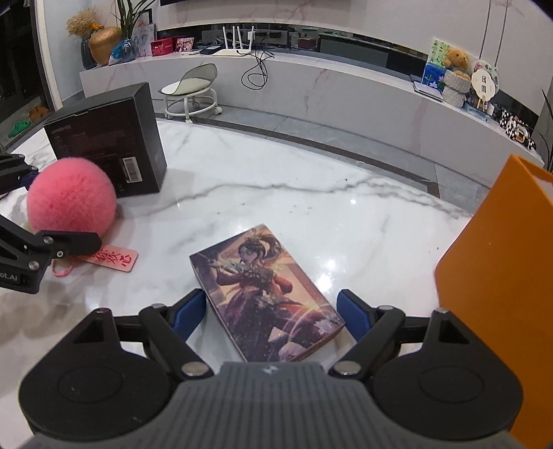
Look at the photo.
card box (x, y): (265, 294)
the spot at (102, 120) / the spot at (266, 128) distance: 109.3 centimeters
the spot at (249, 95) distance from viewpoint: 125.7 centimeters
